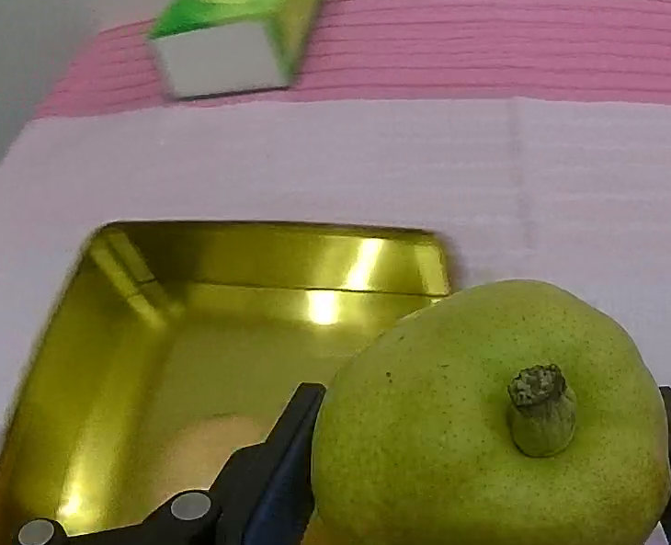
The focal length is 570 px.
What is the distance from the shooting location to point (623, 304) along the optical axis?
22.4cm

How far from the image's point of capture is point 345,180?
0.308m

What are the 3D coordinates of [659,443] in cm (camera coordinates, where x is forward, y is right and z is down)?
(7.1, 4.7, 2.7)

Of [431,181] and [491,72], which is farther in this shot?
[491,72]

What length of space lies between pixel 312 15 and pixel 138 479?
0.346 m

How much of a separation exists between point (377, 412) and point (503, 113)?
0.907 feet

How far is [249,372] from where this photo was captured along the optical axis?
0.248 m

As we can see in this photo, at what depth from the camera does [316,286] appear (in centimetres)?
26.0

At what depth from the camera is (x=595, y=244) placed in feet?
0.805

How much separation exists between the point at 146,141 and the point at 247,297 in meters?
0.170

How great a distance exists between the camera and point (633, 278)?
230mm

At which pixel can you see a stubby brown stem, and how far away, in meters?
(542, 417), 0.064 meters

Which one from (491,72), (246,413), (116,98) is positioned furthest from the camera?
(116,98)

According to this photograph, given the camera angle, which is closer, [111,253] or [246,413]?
[246,413]

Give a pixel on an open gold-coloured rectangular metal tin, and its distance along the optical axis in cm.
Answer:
(261, 267), 26.0 cm

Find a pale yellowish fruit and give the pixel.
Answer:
(210, 451)

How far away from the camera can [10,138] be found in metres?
0.697

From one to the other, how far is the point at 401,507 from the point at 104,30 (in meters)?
0.584

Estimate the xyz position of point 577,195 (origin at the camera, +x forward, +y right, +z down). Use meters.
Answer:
(0.265, 0.122, -0.039)

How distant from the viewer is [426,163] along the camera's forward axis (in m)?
0.302
